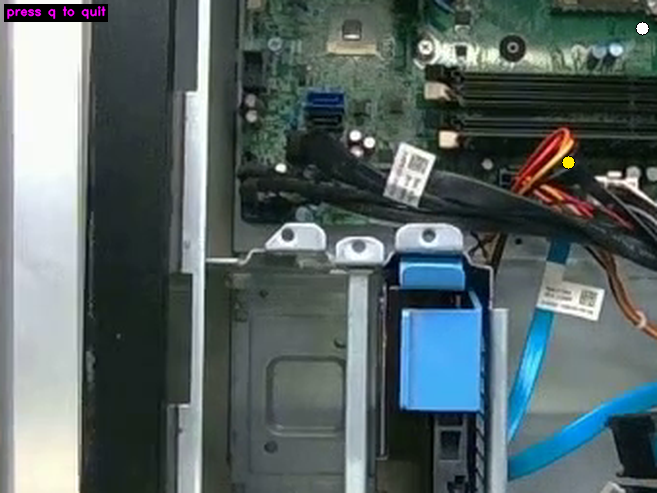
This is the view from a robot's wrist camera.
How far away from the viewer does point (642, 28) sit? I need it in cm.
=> 33.4 cm
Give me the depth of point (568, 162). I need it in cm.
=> 27.1 cm
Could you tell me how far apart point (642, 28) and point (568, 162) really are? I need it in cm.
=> 10.7 cm
